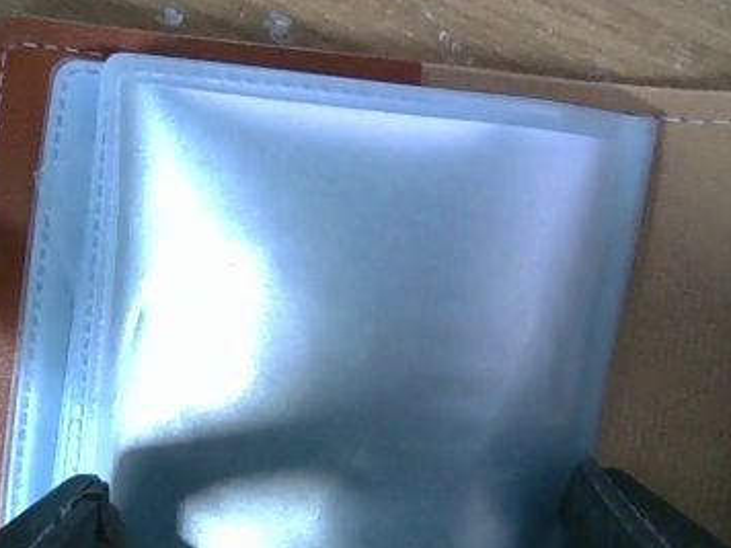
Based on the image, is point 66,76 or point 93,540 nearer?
point 93,540

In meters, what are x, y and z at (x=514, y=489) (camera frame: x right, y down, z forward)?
(0.017, 0.024, 0.093)

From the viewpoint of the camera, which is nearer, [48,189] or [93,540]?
[93,540]

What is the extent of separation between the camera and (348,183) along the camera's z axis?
88mm

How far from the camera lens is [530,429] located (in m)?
0.09

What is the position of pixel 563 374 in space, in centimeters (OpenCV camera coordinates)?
(2.2, 1.1, 9.3)

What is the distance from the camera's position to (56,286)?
10.7 centimetres

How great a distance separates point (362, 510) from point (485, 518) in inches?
0.55

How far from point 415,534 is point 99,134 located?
62 mm

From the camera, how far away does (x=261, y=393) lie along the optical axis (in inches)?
3.60

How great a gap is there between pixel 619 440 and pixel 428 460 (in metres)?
0.03

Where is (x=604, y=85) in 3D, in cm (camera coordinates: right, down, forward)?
(2.9, -2.3, 9.6)

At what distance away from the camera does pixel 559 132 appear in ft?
0.29

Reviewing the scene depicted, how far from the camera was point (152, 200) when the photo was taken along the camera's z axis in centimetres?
9.3

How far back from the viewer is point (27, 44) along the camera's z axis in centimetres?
10.8

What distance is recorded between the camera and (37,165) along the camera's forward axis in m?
0.11

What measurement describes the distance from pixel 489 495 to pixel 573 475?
10 mm

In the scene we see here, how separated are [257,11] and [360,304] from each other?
0.04 meters

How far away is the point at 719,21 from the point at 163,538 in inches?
3.50

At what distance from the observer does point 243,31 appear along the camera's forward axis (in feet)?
0.34
